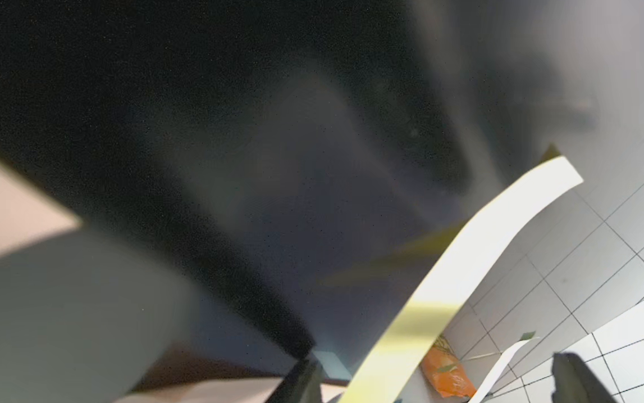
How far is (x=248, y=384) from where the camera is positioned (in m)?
0.104

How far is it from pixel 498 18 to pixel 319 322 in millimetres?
73

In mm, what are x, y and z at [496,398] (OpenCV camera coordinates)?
(343, 363, 727)

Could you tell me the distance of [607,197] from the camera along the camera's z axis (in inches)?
3.90

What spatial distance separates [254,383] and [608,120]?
0.334ft

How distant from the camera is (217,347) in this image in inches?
3.43

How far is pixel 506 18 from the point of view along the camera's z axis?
0.045 m

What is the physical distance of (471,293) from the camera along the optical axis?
0.117 meters

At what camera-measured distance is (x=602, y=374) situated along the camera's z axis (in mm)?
615

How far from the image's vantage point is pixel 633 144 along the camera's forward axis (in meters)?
0.080

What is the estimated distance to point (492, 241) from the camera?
95mm

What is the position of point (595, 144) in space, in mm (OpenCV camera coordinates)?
(63, -12, 75)

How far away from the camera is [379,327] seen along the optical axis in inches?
4.26

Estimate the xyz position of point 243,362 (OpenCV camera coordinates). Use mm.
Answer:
(-16, 33, 95)
